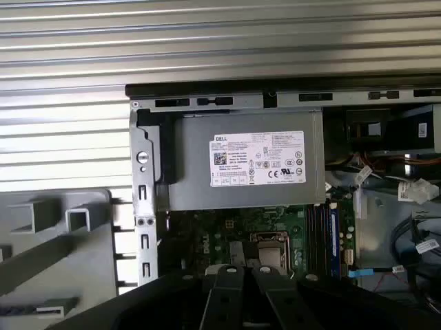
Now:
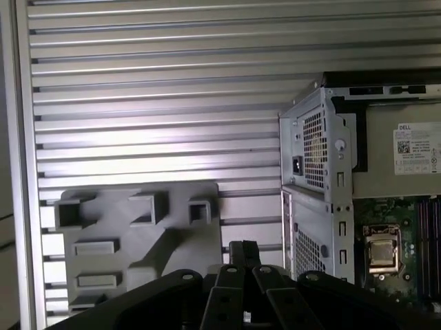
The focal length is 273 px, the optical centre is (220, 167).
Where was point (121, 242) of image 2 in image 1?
[13, 249]
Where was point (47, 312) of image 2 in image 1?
out of view
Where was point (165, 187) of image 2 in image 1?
[56, 194]
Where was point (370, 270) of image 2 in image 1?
hidden
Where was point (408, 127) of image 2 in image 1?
[225, 138]
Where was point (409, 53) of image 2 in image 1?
[299, 60]
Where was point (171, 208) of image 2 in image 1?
[62, 215]
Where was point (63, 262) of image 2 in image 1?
out of view
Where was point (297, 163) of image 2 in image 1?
hidden
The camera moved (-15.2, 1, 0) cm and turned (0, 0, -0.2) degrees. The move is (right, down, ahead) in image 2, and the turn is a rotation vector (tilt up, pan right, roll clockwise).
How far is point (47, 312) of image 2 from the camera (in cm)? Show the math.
In image 1: out of view, so can't triangulate
Estimated depth ≈ 38.5 cm
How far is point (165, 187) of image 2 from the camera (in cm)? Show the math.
In image 1: (56, 194)
Lens distortion: small
With the camera's turn undone = (56, 194) rotated by (0, 0, 0.2) degrees = (56, 193)
Disparity in x = 56 - 165 = -109 px
Pixels from centre = 56 - 220 = -164 px
Depth = (focal length · move right - pixels from centre · move ahead) / disparity = (273 · (-15.2) - (-164) · 0) / (-109) = (-4149.6 - 0) / (-109) = -4149.6 / (-109) = 38.1 cm
